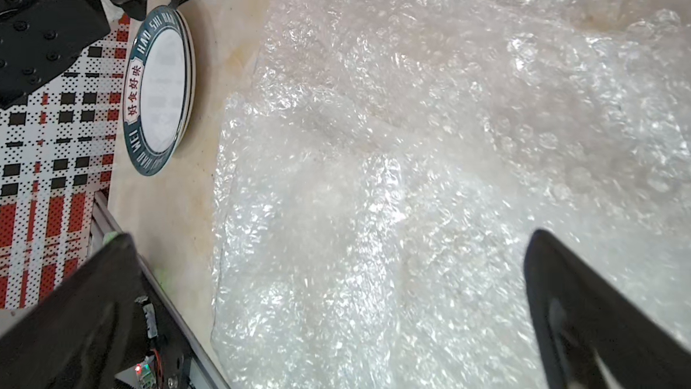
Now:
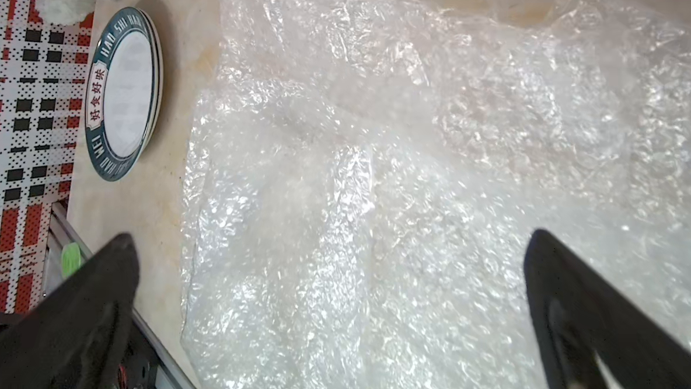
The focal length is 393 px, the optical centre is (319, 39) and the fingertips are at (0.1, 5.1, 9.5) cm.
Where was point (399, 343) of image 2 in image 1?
[434, 365]
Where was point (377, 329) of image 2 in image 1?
[410, 347]
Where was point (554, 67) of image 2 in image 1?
[624, 75]
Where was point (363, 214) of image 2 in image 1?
[393, 224]
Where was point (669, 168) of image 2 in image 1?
out of view
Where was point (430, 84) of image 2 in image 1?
[479, 89]
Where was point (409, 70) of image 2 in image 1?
[457, 74]
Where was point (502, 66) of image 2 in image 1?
[562, 73]
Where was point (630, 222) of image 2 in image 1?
out of view
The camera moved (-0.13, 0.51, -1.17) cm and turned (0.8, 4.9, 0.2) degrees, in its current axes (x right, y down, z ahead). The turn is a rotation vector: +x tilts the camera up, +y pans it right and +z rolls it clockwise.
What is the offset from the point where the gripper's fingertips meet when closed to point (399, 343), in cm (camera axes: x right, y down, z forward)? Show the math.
Same point in image 1: (434, 365)
Lens distortion: small
Corrected for the turn = (434, 365) rotated by (-0.8, -4.9, -0.2) degrees = (401, 367)
Shift in y = 367 − 343 = 24 px
Pixels from centre = 367 − 39 = 328 px
Depth = (focal length × move down − pixels from centre × move ahead) ÷ shift = (393 × 0.51 − 328 × (-1.17)) ÷ 24 = (200.43 − (-383.76)) ÷ 24 = 584.19 ÷ 24 = 24.3 cm
Right of the camera ≈ 5.0 cm
Down from the camera ≈ 17.6 cm
Offset = (right, down, depth) − fingertips = (5.0, 17.6, 24.3) − (0.1, 5.1, 9.5) = (4.9, 12.5, 14.8) cm
Between the fingers? no
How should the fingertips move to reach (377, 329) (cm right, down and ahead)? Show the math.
Same point in image 1: (410, 347)
Lens distortion: small
Corrected for the turn = (410, 347) rotated by (-0.8, -4.9, -0.2) degrees = (377, 351)
Shift in y = 351 − 329 = 22 px
Pixels from centre = 351 − 39 = 312 px
Depth = (focal length × move down − pixels from centre × move ahead) ÷ shift = (393 × 0.51 − 312 × (-1.17)) ÷ 22 = (200.43 − (-365.04)) ÷ 22 = 565.47 ÷ 22 = 25.7 cm
Right of the camera ≈ 3.8 cm
Down from the camera ≈ 17.7 cm
Offset = (right, down, depth) − fingertips = (3.8, 17.7, 25.7) − (0.1, 5.1, 9.5) = (3.7, 12.6, 16.2) cm
Between the fingers? no
